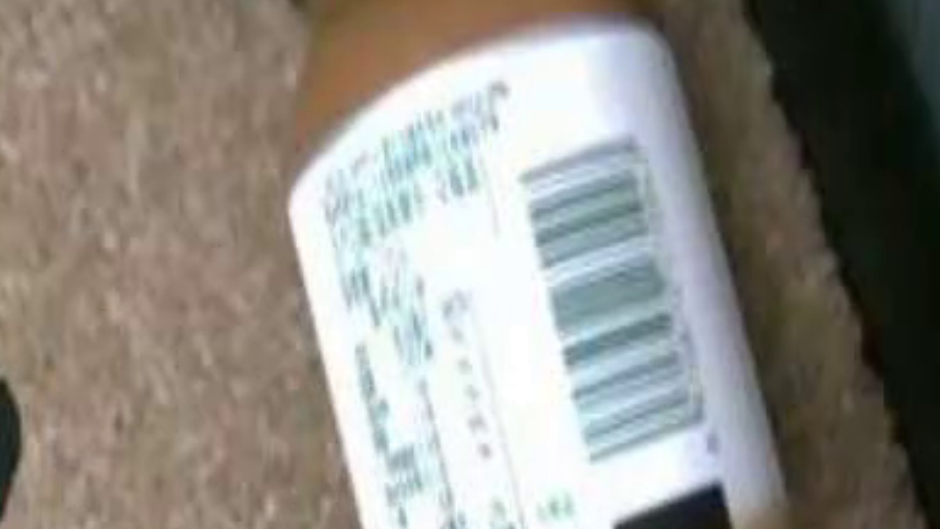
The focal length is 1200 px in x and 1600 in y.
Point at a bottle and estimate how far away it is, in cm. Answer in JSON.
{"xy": [549, 407], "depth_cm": 13.4}
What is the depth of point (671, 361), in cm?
13.6
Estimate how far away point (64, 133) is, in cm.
19.6
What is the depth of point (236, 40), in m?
0.194
